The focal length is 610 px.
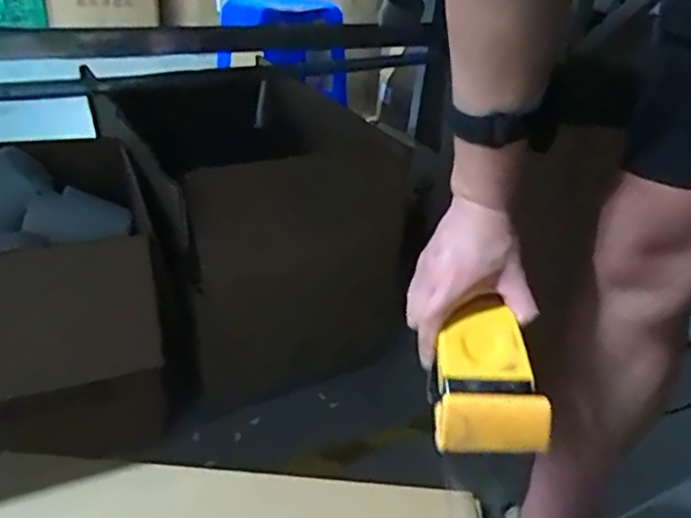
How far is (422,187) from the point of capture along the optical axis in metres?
1.204

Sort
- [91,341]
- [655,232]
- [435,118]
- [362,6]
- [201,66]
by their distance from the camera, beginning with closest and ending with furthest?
[655,232] → [91,341] → [201,66] → [435,118] → [362,6]

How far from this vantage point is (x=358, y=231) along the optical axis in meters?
0.883

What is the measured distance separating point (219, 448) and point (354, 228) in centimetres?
38.5

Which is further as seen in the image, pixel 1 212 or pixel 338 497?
pixel 1 212

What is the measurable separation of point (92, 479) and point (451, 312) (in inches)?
11.73

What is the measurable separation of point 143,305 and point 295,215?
22.1 centimetres

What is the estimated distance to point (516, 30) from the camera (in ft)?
1.335

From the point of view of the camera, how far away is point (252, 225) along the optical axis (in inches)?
30.93

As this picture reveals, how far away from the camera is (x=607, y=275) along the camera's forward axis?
1.791 feet

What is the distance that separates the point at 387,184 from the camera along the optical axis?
870 mm

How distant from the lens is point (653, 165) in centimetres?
50.6

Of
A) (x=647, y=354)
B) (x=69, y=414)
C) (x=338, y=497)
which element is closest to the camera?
(x=338, y=497)

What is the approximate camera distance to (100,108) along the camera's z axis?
1.027 meters

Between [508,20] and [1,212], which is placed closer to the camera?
[508,20]

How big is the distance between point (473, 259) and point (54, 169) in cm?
76.7

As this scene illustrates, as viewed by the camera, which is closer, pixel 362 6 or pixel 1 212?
pixel 1 212

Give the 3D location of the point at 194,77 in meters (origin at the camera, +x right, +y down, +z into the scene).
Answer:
(-0.290, -0.349, 1.193)

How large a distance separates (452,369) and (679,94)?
29.0cm

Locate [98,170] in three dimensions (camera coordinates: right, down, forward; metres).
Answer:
(-0.421, -0.150, 1.062)

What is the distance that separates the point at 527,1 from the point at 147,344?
583 mm

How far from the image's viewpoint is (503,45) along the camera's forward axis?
0.408 metres

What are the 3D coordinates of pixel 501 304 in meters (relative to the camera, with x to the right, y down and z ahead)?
(0.128, 0.037, 0.501)
